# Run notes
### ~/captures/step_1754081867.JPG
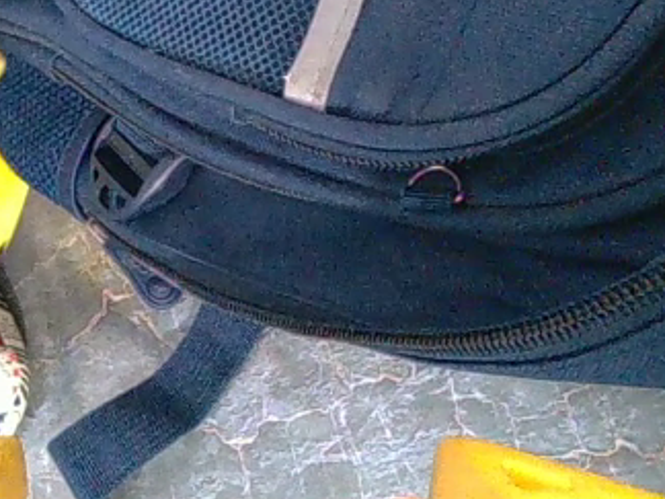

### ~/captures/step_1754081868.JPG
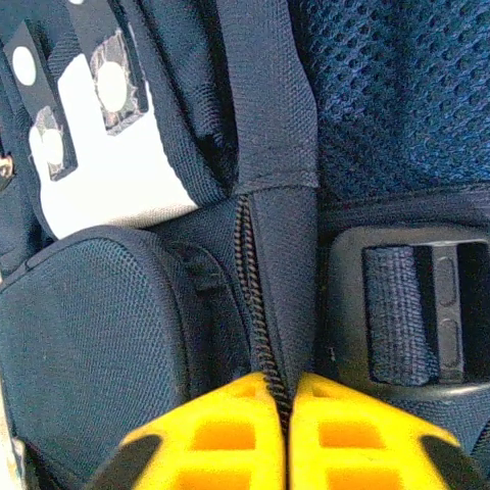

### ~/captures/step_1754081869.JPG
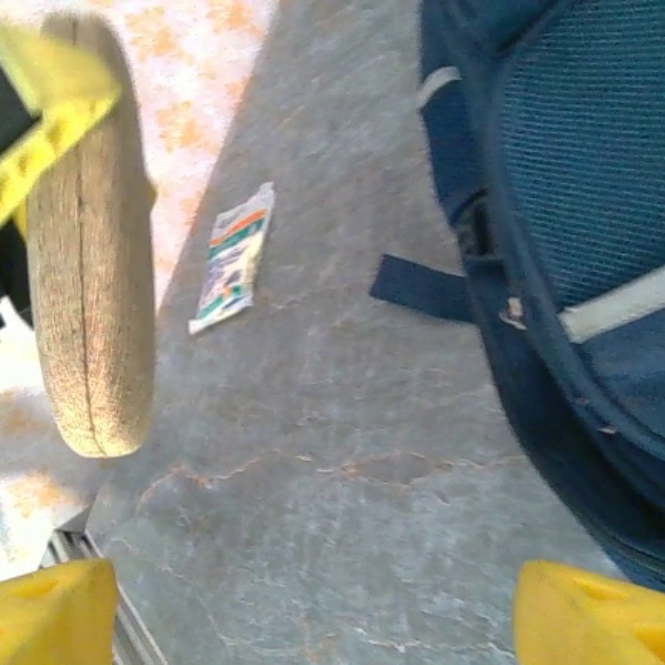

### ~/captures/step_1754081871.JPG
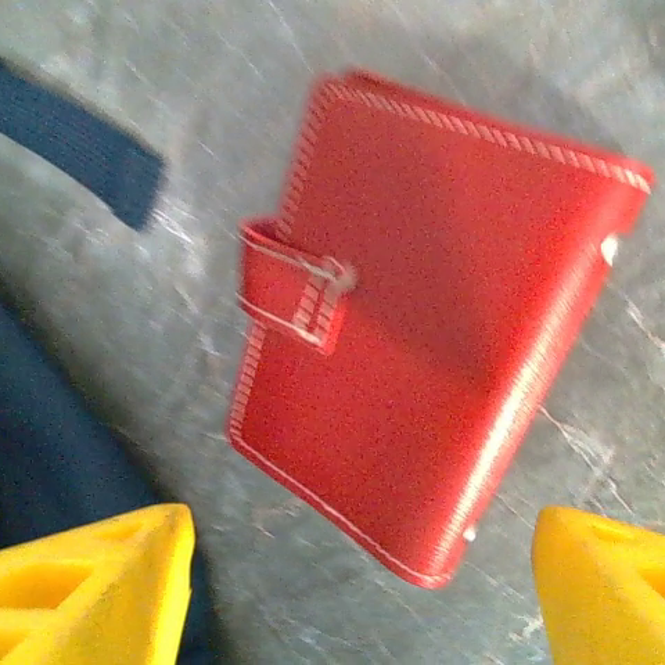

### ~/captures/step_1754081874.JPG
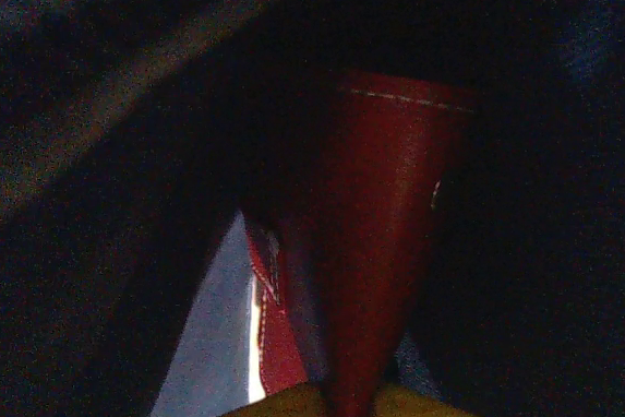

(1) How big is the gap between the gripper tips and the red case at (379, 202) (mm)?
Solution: 45
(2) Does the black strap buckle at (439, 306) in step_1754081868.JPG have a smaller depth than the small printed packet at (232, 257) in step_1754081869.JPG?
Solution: yes
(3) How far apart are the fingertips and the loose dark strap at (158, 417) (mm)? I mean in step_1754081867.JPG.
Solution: 169
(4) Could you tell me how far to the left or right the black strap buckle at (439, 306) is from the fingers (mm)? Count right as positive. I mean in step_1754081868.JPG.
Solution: 31
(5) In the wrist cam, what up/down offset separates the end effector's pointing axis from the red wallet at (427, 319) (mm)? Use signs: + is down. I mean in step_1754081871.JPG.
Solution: -22
